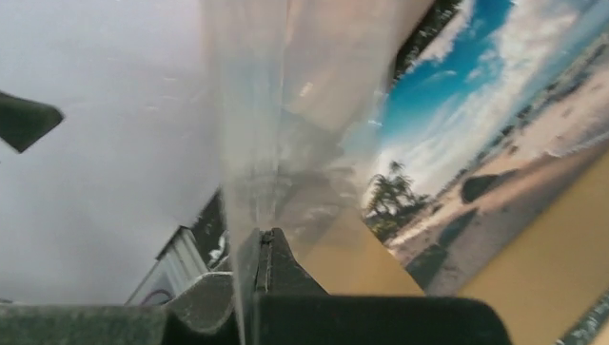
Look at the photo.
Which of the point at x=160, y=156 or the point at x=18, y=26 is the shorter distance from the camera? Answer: the point at x=18, y=26
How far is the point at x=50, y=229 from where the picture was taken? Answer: ~72.3 centimetres
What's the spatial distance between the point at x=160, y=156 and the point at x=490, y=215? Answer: ~56.9 centimetres
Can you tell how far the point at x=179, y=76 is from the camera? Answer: ~71.9 centimetres
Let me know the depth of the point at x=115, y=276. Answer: ~83.9 centimetres
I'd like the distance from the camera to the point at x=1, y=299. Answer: ~73.5 centimetres
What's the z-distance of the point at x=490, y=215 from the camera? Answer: ~48.3 centimetres
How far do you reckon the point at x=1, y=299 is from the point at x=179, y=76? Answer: ~54.1 centimetres
